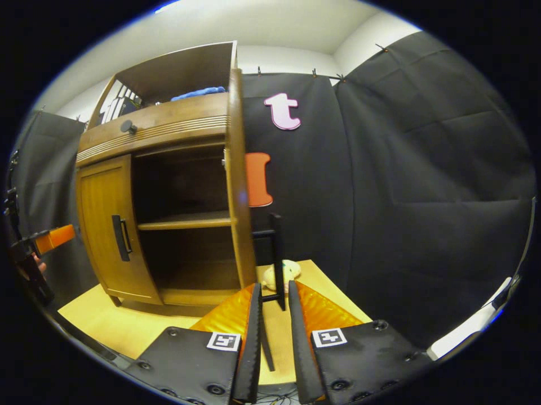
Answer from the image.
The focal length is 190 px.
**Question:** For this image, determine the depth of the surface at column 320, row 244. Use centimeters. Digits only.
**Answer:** 104.4

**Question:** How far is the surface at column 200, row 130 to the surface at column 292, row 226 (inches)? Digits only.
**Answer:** 31.9

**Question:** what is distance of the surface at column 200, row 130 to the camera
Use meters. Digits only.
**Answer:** 0.390

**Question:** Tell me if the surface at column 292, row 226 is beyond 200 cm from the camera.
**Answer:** No.

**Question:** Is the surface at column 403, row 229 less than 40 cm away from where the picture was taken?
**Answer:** No.

